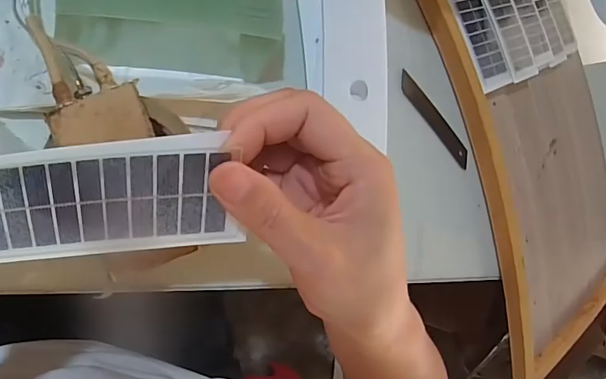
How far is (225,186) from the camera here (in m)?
0.190

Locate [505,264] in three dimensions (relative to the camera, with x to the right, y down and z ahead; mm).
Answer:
(209, 64, 456)

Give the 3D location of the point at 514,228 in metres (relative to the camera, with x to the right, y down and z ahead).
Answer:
(0.214, 0.029, 0.449)

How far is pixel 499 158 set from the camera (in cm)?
44.1

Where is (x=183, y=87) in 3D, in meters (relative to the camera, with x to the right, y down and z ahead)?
(-0.072, -0.066, 0.296)

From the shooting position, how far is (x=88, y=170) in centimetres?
17.6

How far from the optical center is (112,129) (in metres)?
0.238

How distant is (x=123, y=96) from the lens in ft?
0.798

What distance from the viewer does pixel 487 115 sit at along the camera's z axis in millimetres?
432

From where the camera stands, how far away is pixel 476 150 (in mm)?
441

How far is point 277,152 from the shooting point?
0.242m

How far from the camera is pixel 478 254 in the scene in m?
0.453
